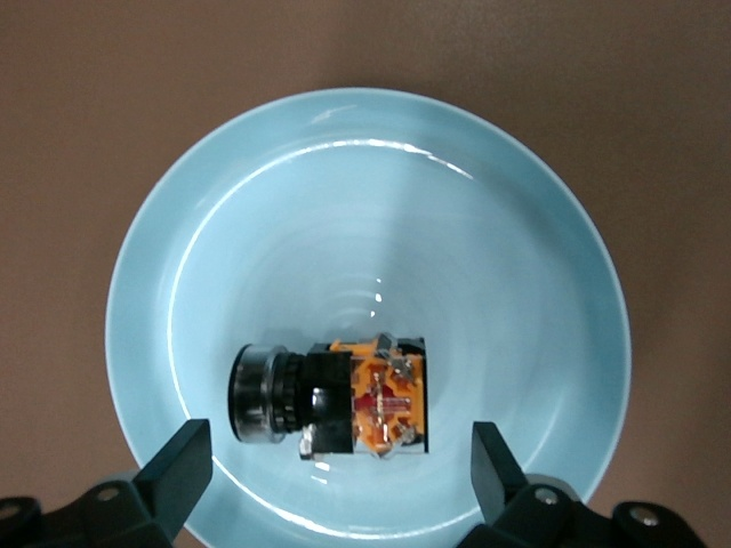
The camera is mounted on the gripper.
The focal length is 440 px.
Seen from the camera, the surface at [74, 513] lies at a depth of 10.0 centimetres.
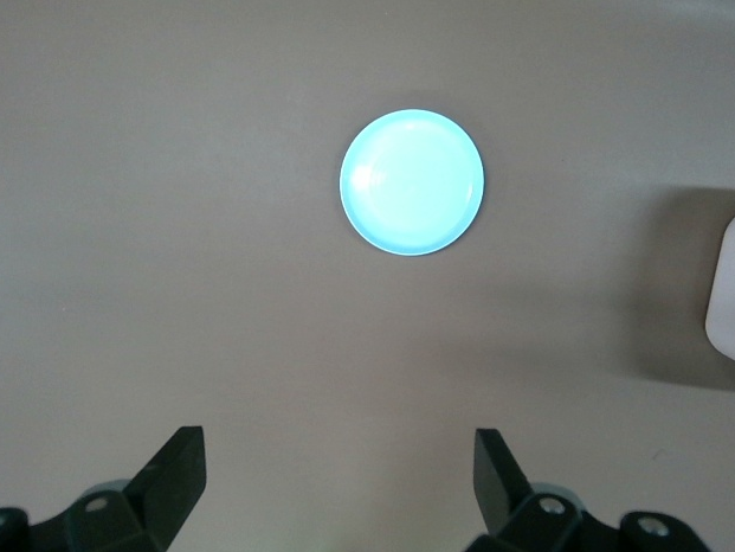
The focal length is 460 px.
Seen from the camera, the surface at [103, 57] lies at a depth of 63.6 centimetres.
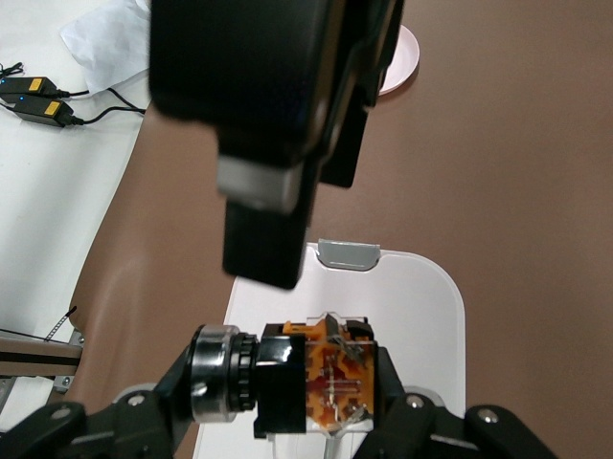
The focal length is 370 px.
Seen from the camera, the surface at [414, 220] lies at a depth of 55.6 centimetres.
